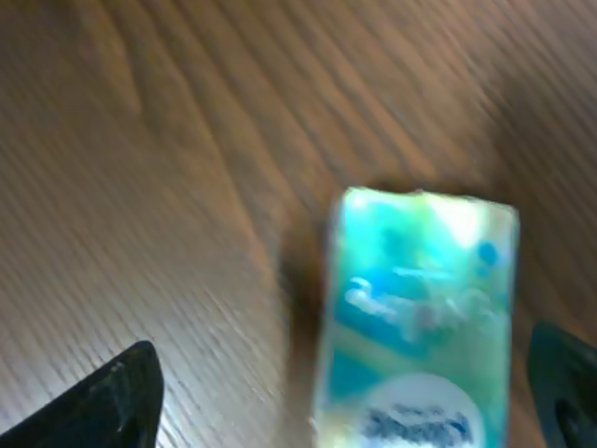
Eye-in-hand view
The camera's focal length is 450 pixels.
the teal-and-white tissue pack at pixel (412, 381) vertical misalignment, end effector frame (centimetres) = 2.1 down
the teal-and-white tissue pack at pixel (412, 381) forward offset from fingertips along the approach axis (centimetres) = 1.8
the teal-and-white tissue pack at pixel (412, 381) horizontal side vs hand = right
